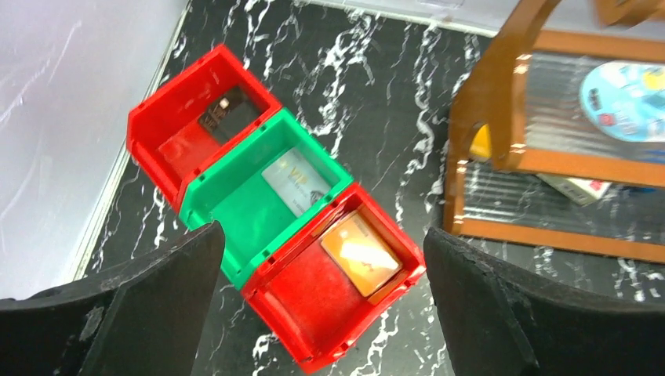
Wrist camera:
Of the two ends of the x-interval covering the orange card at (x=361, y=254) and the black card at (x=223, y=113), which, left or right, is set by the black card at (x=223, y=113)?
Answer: left
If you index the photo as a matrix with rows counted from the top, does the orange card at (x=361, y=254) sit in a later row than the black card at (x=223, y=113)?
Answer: yes
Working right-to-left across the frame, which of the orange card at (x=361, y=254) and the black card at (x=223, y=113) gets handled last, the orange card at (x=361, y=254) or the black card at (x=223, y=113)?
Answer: the black card
